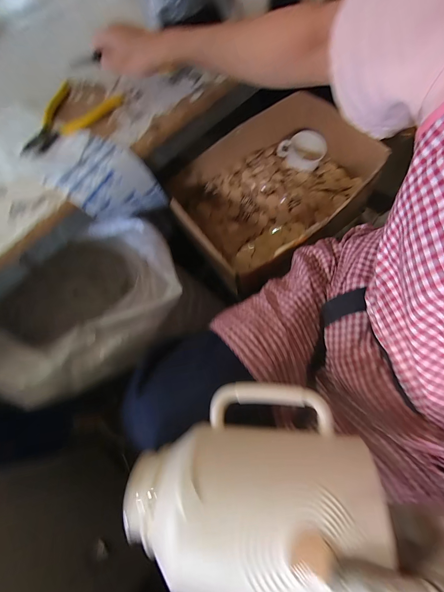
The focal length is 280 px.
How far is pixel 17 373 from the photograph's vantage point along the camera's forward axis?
1.447 ft

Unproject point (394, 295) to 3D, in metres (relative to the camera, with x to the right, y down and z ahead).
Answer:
(0.173, -0.001, 0.277)

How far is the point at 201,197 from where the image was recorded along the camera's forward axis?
27.63 inches

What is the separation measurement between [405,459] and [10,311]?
28.08 inches

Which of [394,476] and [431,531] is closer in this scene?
[431,531]

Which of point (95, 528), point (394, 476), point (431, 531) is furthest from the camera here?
point (95, 528)

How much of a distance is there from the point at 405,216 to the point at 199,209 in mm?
529

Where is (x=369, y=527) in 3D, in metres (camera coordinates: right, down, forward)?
(0.107, 0.167, 0.207)

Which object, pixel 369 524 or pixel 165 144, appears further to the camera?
pixel 165 144

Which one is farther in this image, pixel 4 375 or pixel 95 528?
pixel 95 528

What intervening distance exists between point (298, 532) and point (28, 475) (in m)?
0.54

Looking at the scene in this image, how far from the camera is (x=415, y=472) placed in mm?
339

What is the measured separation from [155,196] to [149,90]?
0.18 metres

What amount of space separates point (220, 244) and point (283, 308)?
33.2cm

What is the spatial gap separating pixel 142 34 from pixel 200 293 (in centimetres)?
56.5

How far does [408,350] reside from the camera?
0.28 metres

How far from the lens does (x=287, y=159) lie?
72.0cm

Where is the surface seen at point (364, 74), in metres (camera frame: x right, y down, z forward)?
(0.130, -0.202, 0.246)

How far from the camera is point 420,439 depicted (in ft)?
1.01

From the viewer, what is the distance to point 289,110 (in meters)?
0.68

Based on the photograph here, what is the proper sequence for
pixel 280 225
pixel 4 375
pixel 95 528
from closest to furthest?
pixel 4 375 → pixel 95 528 → pixel 280 225

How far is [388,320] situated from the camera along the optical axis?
0.28 metres

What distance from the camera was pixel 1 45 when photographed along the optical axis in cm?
61.9
